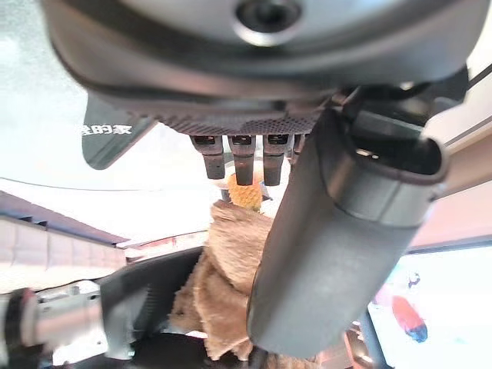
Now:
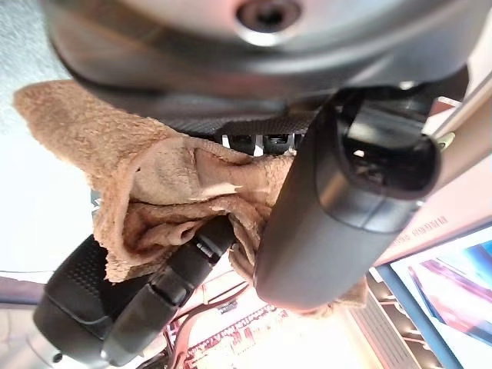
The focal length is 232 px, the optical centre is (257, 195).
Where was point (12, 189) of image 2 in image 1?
[12, 97]
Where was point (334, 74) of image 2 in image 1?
on the gripper
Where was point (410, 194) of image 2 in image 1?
on the gripper
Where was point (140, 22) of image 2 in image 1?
on the gripper
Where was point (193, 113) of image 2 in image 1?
on the gripper
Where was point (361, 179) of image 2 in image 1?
on the gripper
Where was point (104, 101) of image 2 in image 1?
on the gripper
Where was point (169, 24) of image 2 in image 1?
on the gripper
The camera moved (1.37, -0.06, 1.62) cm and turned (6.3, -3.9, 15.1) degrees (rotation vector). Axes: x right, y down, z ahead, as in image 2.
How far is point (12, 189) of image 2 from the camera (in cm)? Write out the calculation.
In image 1: (12, 97)
Lens distortion: too large to triangulate
Depth by eye ≈ 30.7 cm
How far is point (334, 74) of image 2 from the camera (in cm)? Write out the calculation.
In image 1: it moves with the camera, so can't triangulate
Depth by eye ≈ 4.8 cm
